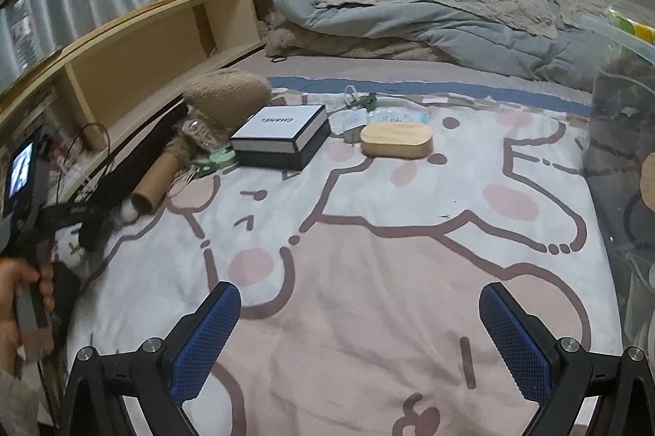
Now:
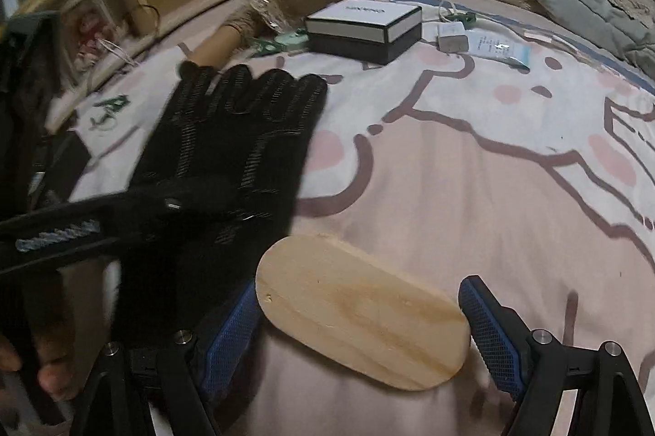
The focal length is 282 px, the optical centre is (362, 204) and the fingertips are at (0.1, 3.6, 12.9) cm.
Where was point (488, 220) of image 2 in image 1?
[386, 298]
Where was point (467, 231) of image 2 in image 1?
[371, 311]
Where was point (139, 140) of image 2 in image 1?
[114, 268]
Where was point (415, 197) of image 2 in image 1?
[327, 292]
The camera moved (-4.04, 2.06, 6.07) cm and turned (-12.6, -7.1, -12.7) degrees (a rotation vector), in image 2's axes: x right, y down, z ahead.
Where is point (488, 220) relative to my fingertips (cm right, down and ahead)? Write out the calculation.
Same point in image 1: (386, 298)
Lens distortion: too large to triangulate
Estimated depth ~ 15.0 cm
Right of the camera ~ 7.3 cm
Down from the camera ~ 0.9 cm
Offset = (right, down, depth) - fingertips = (7.3, 0.9, 15.0) - (0.1, 3.6, 12.9) = (7.2, -2.7, 2.1) cm
If I closed now, would that point be between the fingertips? no
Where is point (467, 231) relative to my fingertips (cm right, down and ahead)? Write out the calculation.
Same point in image 1: (371, 311)
Lens distortion: too large to triangulate
Estimated depth ~ 14.8 cm
Right of the camera ~ 5.8 cm
Down from the camera ~ 1.5 cm
Offset = (right, down, depth) - fingertips = (5.8, 1.5, 14.8) - (0.1, 3.6, 12.9) = (5.7, -2.1, 1.9) cm
If I closed now, would that point be between the fingertips? no
